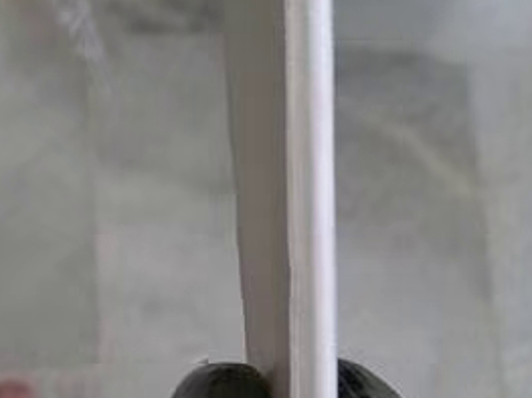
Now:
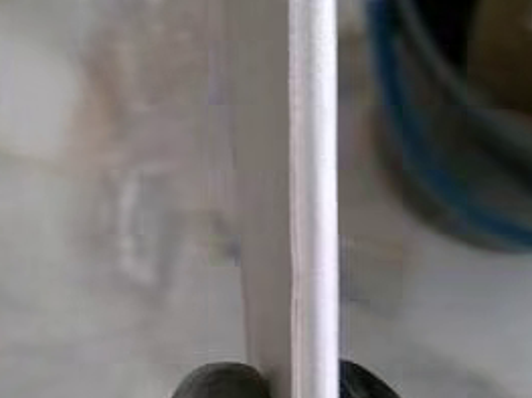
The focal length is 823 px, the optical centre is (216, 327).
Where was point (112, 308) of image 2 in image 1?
[44, 119]
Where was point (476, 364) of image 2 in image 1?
[404, 43]
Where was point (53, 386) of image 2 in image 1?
[16, 214]
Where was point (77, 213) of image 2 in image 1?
out of view
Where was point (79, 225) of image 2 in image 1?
out of view
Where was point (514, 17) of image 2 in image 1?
out of view
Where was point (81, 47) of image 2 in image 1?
out of view
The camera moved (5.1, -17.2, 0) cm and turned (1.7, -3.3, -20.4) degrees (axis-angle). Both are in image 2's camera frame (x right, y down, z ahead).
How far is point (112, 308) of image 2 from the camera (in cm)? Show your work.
In image 1: (44, 119)
Lens distortion: small
With the camera's turn undone = (44, 119) rotated by (-1.7, 3.3, 20.4) degrees = (170, 108)
Disparity in y = 108 − 308 = -200 px
Pixels from centre = 108 − 327 = -219 px
Depth = (focal length × move down − pixels from centre × move ahead) / disparity = (823 × (-17.2) − (-219) × 0) / (-200) = (-14155.6 − 0) / (-200) = -14155.6 / (-200) = 70.8 cm
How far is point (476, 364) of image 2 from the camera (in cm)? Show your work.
In image 1: (404, 43)
Lens distortion: small
With the camera's turn undone = (404, 43) rotated by (-1.7, 3.3, 20.4) degrees = (536, 157)
Disparity in y = 157 − 364 = -207 px
Pixels from centre = 157 − 327 = -170 px
Depth = (focal length × move down − pixels from centre × move ahead) / disparity = (823 × (-17.2) − (-170) × 0) / (-207) = (-14155.6 − 0) / (-207) = -14155.6 / (-207) = 68.4 cm
